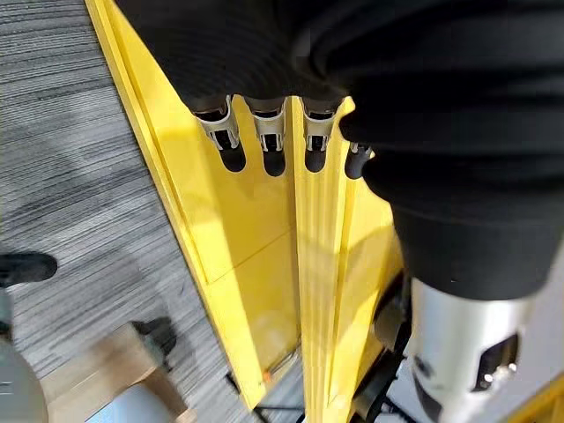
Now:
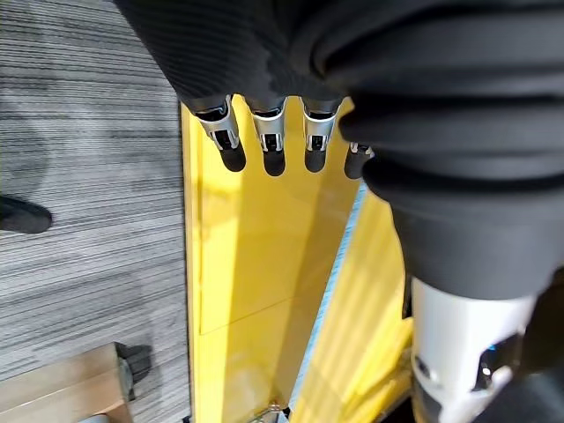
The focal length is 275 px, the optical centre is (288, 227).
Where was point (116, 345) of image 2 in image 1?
[133, 323]
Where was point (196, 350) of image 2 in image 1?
[209, 301]
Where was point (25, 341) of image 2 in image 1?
[38, 341]
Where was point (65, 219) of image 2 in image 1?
[25, 206]
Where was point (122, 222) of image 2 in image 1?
[87, 196]
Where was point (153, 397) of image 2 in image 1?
[189, 363]
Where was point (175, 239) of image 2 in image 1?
[152, 203]
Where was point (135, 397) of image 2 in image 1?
[172, 368]
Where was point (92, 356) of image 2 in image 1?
[113, 338]
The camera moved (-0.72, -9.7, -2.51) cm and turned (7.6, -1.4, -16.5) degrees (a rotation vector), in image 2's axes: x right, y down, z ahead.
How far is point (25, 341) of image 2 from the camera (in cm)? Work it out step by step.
In image 1: (38, 341)
Lens distortion: small
Corrected for the turn = (38, 341) rotated by (-7.6, 1.4, 16.5) degrees = (11, 303)
Parallax in y = 303 − 341 = -38 px
Pixels from centre = 303 − 227 = 76 px
Depth = (focal length × move down − pixels from centre × move ahead) ÷ parallax = (275 × (-9.7) − 76 × (-2.51)) ÷ (-38) = (-2667.5 − (-190.76)) ÷ (-38) = -2476.74 ÷ (-38) = 65.2 cm
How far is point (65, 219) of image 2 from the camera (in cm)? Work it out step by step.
In image 1: (25, 206)
Lens distortion: small
Corrected for the turn = (25, 206) rotated by (-7.6, 1.4, 16.5) degrees = (53, 172)
Parallax in y = 172 − 219 = -47 px
Pixels from centre = 172 − 227 = -55 px
Depth = (focal length × move down − pixels from centre × move ahead) ÷ parallax = (275 × (-9.7) − (-55) × (-2.51)) ÷ (-47) = (-2667.5 − 138.05) ÷ (-47) = -2805.55 ÷ (-47) = 59.7 cm
